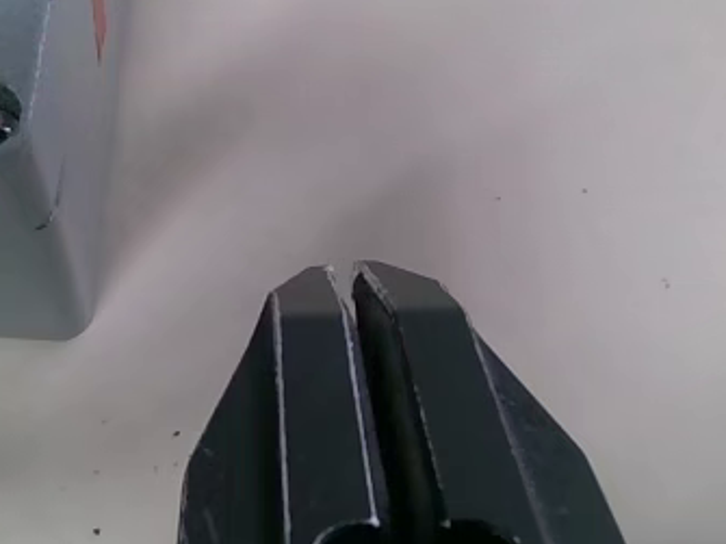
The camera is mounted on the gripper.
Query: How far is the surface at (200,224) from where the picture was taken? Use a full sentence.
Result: From the viewpoint of this photo, the surface at (200,224) is 136 mm away.
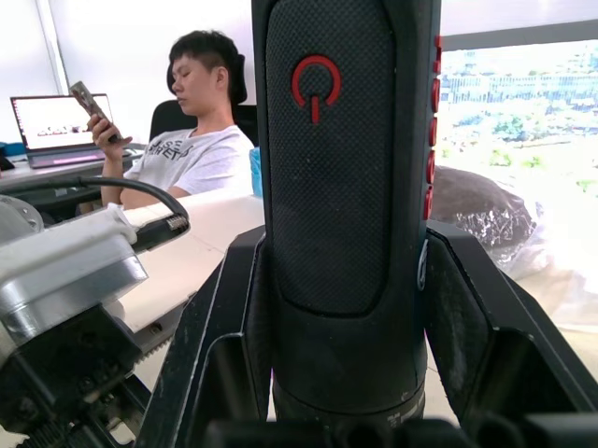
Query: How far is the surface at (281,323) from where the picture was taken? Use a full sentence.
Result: From the viewpoint of this photo, the surface at (281,323) is 81 mm away.
